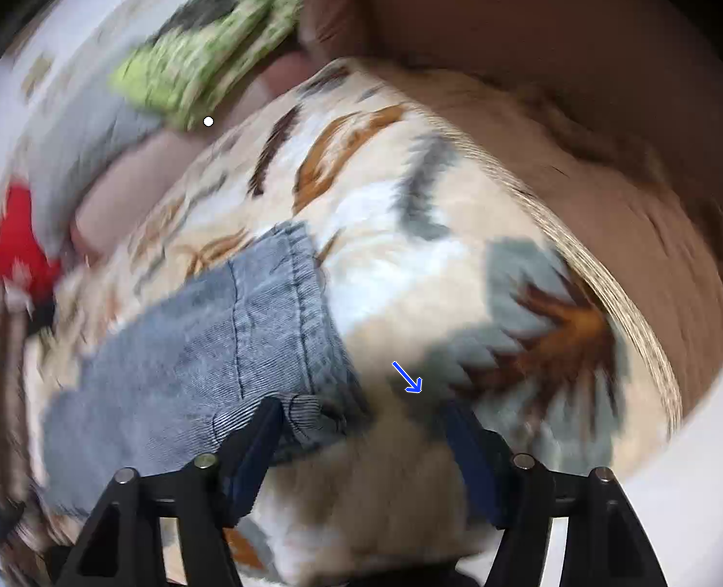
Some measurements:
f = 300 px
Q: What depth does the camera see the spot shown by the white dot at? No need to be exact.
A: 476 mm
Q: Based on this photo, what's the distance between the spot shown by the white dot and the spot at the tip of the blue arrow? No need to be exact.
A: 627 mm
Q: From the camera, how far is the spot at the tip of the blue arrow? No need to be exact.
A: 143 mm
